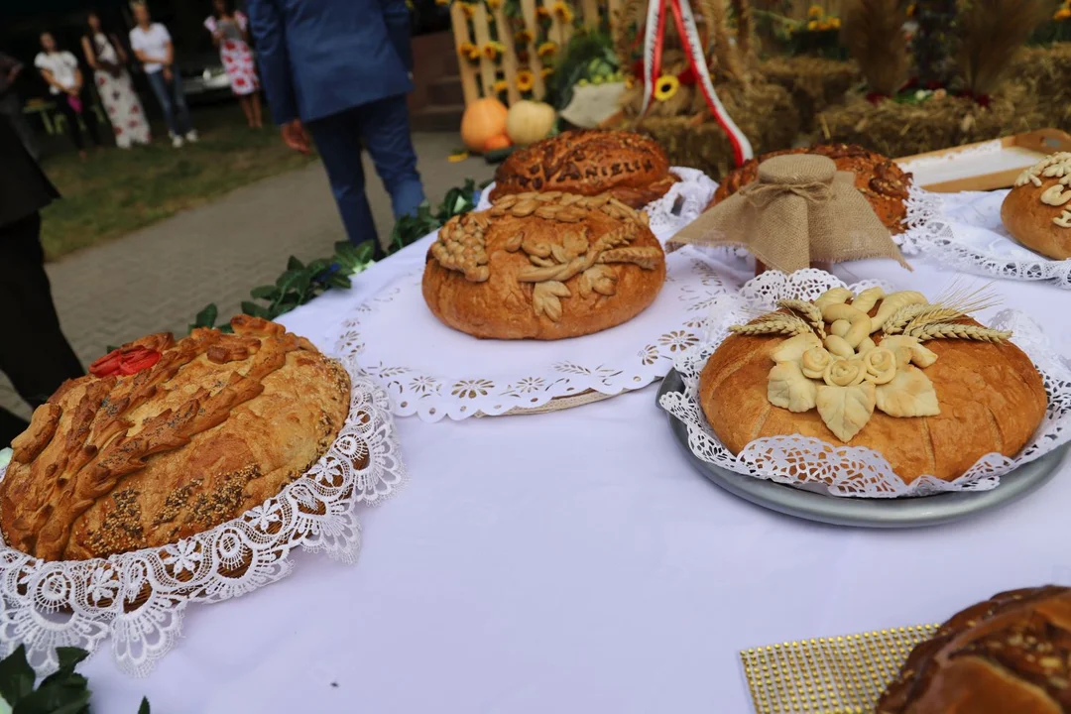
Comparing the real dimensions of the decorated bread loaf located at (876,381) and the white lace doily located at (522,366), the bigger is the white lace doily.
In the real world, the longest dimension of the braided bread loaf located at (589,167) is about 0.275 m.
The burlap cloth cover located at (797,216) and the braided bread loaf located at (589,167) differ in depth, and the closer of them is the burlap cloth cover.
